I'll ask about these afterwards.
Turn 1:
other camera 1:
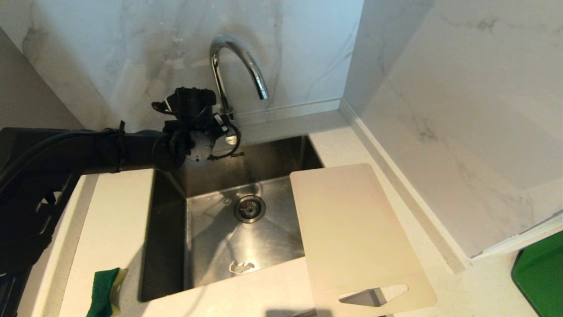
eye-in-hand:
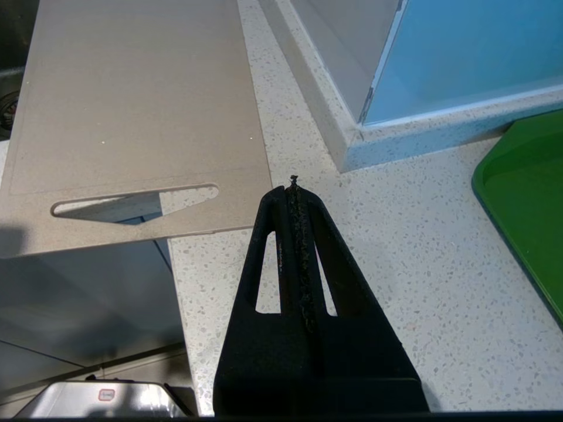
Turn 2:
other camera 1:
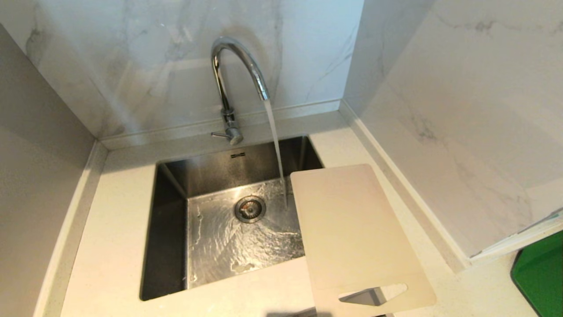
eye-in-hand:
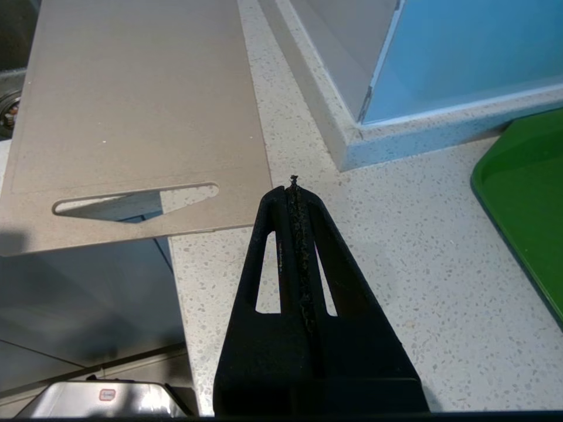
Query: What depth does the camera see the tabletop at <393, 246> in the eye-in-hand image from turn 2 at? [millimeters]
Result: The camera is 337 mm from the tabletop at <393, 246> in the eye-in-hand image from turn 2.
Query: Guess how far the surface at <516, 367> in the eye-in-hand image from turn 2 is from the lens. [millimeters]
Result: The surface at <516, 367> in the eye-in-hand image from turn 2 sits about 290 mm away.
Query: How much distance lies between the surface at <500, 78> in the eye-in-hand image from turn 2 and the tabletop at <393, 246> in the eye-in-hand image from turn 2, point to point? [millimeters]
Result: Roughly 172 mm.
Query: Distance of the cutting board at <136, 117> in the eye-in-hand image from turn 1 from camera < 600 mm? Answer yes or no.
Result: Yes.
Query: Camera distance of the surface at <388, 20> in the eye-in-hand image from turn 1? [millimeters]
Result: Roughly 253 mm.
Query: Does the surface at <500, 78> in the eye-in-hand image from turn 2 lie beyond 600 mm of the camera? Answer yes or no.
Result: No.
